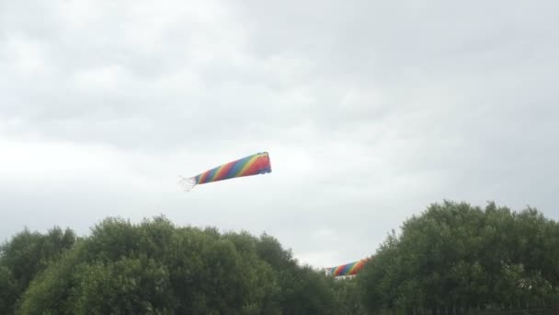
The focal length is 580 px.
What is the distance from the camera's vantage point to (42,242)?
4919 centimetres

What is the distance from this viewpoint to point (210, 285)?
122 feet

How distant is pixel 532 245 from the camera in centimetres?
3950

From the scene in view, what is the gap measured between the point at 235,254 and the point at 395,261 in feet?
40.2

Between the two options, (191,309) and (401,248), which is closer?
(191,309)

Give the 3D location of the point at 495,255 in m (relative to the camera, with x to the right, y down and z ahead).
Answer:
(14.55, 6.61, 39.00)

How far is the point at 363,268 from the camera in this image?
50688mm

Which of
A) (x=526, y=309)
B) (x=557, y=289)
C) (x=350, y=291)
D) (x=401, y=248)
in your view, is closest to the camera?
(x=526, y=309)

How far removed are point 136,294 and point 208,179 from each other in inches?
312

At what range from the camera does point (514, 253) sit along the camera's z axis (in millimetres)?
39312

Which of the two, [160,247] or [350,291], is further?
[350,291]

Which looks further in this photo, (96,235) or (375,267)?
(375,267)

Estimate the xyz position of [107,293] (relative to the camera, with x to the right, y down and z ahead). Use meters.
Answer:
(-9.87, 7.76, 33.06)

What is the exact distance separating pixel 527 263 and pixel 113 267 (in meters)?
27.1

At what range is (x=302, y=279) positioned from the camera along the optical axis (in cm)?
5928

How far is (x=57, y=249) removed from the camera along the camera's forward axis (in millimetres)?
49562

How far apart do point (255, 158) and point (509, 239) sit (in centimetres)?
1913

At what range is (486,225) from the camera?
42062 mm

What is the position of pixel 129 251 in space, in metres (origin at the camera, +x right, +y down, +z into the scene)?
(-9.63, 6.04, 37.00)

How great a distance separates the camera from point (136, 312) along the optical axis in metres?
33.7

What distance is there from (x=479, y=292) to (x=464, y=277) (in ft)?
4.22

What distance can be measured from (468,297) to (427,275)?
3136 millimetres

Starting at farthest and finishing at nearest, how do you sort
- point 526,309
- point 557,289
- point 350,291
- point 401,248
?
point 350,291 → point 401,248 → point 557,289 → point 526,309
